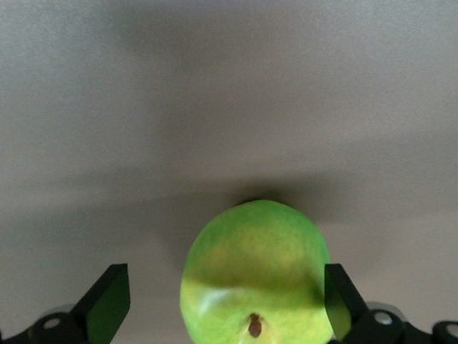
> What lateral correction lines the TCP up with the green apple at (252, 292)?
1.2 centimeters right, more or less.
